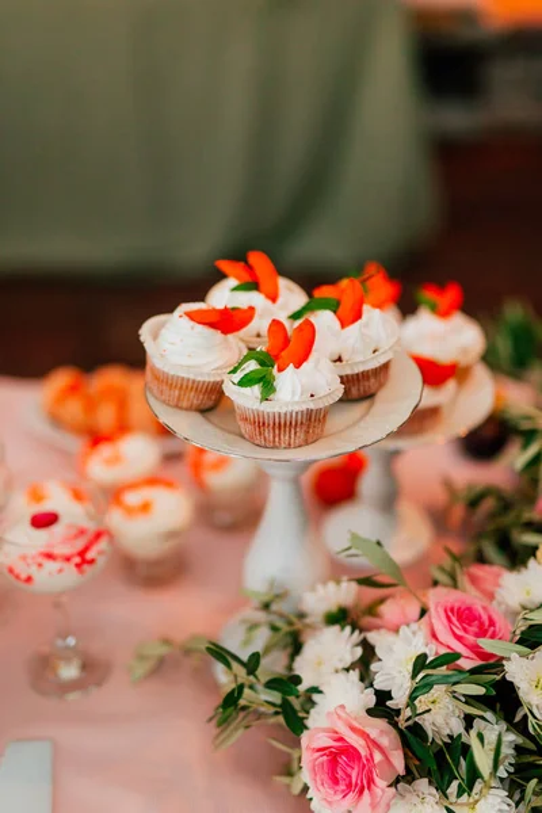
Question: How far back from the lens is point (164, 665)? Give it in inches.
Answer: 37.4 in

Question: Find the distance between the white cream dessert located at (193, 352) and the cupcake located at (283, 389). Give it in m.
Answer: 0.068 m

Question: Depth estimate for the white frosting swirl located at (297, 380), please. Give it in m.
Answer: 0.845 m

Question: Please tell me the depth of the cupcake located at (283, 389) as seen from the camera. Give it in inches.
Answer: 33.2 in

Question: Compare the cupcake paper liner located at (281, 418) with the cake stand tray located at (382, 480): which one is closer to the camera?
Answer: The cupcake paper liner

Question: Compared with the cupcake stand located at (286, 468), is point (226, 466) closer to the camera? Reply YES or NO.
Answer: NO

